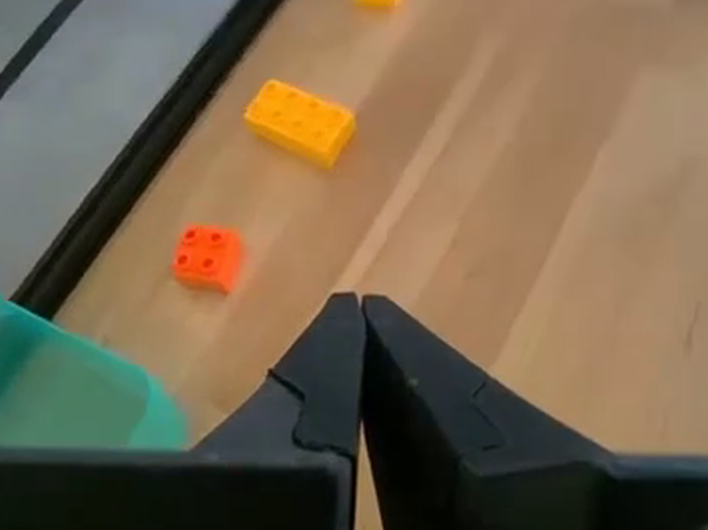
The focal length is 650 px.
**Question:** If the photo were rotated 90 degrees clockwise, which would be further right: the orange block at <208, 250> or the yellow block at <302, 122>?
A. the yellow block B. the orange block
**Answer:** A

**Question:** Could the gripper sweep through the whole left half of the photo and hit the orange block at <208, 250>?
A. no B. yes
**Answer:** B

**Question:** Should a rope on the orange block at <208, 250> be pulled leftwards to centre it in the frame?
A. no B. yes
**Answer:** A

